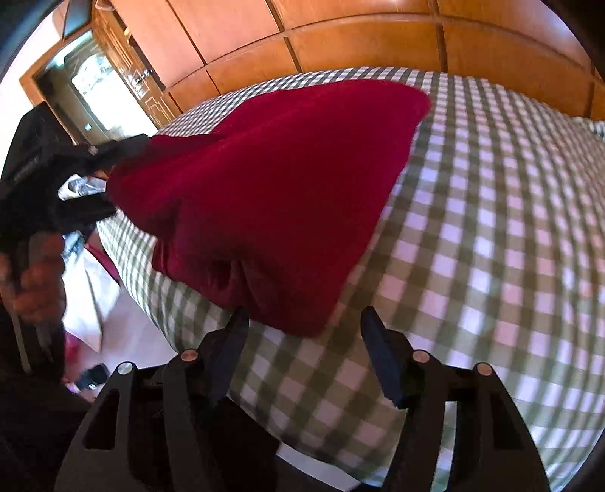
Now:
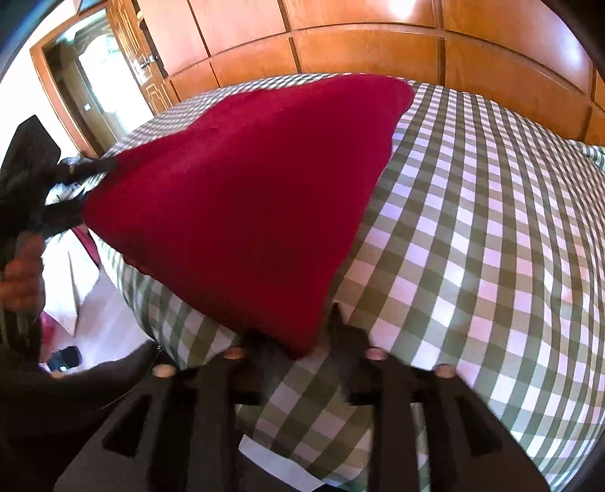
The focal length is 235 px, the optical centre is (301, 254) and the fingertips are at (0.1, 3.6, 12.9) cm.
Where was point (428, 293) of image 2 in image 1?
[455, 301]
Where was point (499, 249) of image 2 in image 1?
[519, 249]
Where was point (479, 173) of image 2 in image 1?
[496, 169]
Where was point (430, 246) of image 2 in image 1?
[454, 254]
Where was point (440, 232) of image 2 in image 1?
[462, 237]
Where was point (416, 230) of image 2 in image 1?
[439, 238]
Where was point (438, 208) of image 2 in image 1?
[459, 212]
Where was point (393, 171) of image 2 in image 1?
[412, 177]
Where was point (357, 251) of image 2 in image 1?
[380, 261]
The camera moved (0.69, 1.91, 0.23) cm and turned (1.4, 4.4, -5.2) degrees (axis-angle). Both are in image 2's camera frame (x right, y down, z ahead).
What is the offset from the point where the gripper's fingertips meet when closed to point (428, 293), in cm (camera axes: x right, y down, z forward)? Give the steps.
Match in image 1: (455, 301)
Lens distortion: too large to triangulate
Depth ≈ 13.6 cm
Right of the camera ≈ 8.4 cm
Down from the camera ≈ 2.5 cm
From the fingertips = (right, down, depth) − fingertips = (8.4, 2.5, 13.6) − (0.1, 3.6, 12.9) = (8.3, -1.1, 0.7) cm
Between the fingers? no
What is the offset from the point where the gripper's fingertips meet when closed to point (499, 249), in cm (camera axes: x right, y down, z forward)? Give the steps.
Match in image 1: (519, 249)
Lens distortion: too large to triangulate
Depth ≈ 13.7 cm
Right of the camera ≈ 15.8 cm
Down from the camera ≈ -0.4 cm
From the fingertips = (right, down, depth) − fingertips = (15.8, -0.4, 13.7) − (0.1, 3.6, 12.9) = (15.7, -4.0, 0.8) cm
Between the fingers? no
